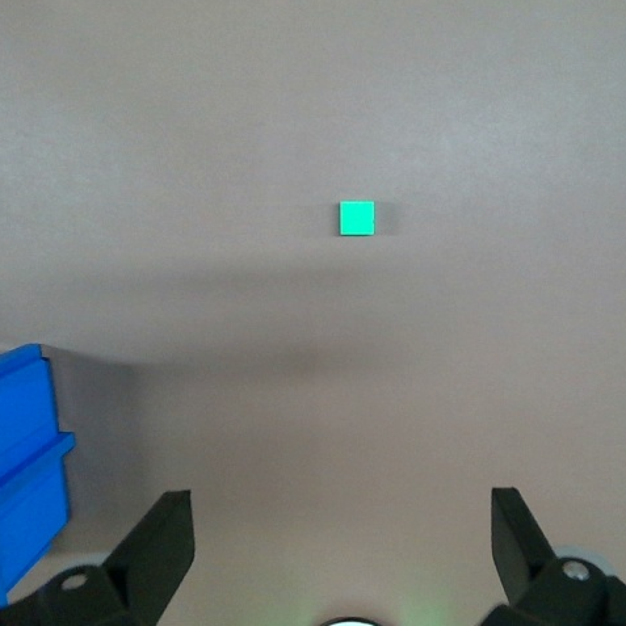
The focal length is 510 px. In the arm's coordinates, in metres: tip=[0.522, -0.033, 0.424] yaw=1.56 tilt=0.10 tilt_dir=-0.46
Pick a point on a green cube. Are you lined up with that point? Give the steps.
Green cube: pixel (356, 213)
Where the gripper would land: (378, 288)
Offset right in the picture ~ -0.022 m
Offset up in the picture ~ 0.085 m
Picture right, in the arm's axes = (cos(yaw), sin(yaw)) = (cos(1.56), sin(1.56)) = (0.011, 1.000)
Picture up, in the arm's axes = (-sin(yaw), cos(yaw)) = (-1.000, 0.011)
Move = offset right * picture right + offset up * picture up = -0.022 * (0.011, 1.000) + 0.085 * (-1.000, 0.011) = (-0.085, -0.021) m
Goal = tip + move = (0.522, -0.033) + (-0.085, -0.021) = (0.437, -0.054) m
Length of the move = sqrt((-0.085)**2 + (-0.021)**2) = 0.088 m
Lined up (within 0.02 m)? 0.088 >= 0.02, so no
